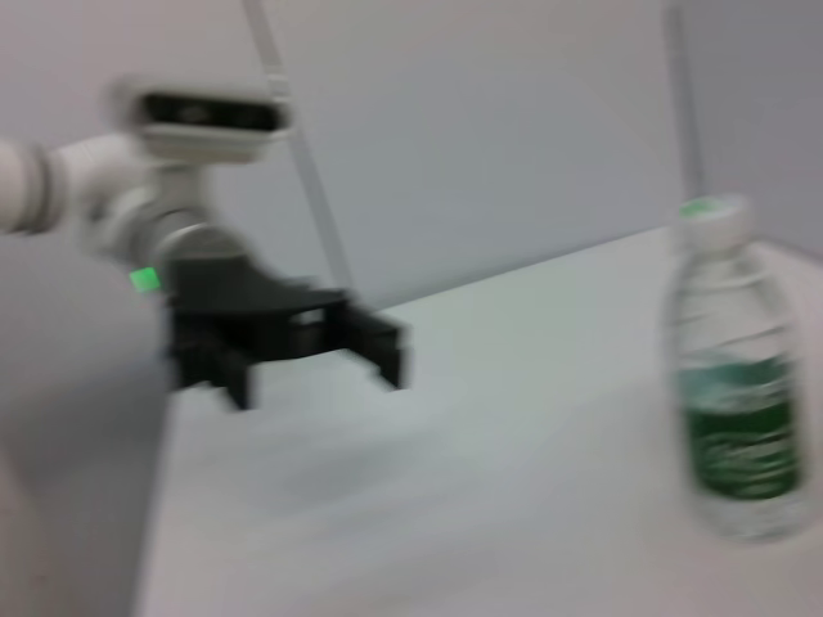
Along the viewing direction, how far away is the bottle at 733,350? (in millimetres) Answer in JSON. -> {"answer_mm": 372}
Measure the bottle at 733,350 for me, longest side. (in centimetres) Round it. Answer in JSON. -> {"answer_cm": 18}
